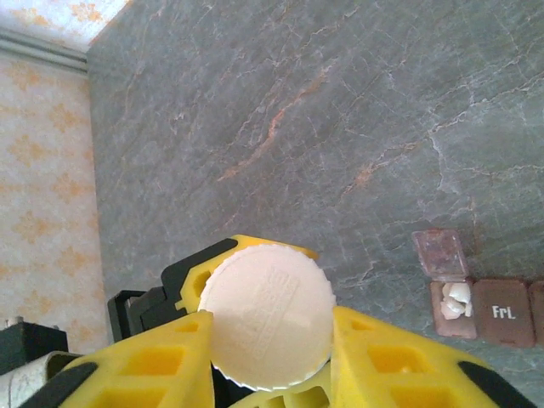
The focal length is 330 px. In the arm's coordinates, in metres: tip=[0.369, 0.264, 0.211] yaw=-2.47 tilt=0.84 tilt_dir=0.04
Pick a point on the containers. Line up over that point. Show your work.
Containers: at (481, 302)
Where the gripper would land: (276, 326)
Gap right in the picture: about 0.020 m
Gap up in the picture: about -0.028 m, ignoring height (the point only appears above the landing spot because of the viewpoint)
Picture right, in the arm's axes = (cos(yaw), sin(yaw)) = (cos(-2.47), sin(-2.47)) = (-0.783, -0.622)
Picture up, in the arm's axes = (-sin(yaw), cos(yaw)) = (0.622, -0.783)
Move = gap right * picture right + gap up * picture up = 0.020 * (-0.783, -0.622) + (-0.028) * (0.622, -0.783) = (-0.033, 0.009) m
New position = tip + move = (0.369, 0.264) + (-0.033, 0.009) = (0.336, 0.273) m
Length of the move = sqrt((-0.033)^2 + 0.009^2) = 0.034 m
Lined up before the move (within 0.02 m)? 0.034 >= 0.02, so no
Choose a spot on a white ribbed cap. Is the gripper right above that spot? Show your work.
White ribbed cap: at (266, 316)
Where the gripper would land: (276, 326)
Gap right in the picture: about -0.002 m
Gap up in the picture: about 0.002 m
Picture right, in the arm's axes = (cos(yaw), sin(yaw)) = (cos(-2.47), sin(-2.47)) = (-0.783, -0.622)
Picture up, in the arm's axes = (-sin(yaw), cos(yaw)) = (0.622, -0.783)
Move = gap right * picture right + gap up * picture up = -0.002 * (-0.783, -0.622) + 0.002 * (0.622, -0.783) = (0.003, 0.000) m
New position = tip + move = (0.369, 0.264) + (0.003, 0.000) = (0.372, 0.264) m
Length of the move = sqrt(0.003^2 + 0.000^2) = 0.003 m
Lined up (within 0.02 m)? 0.003 < 0.02, so yes
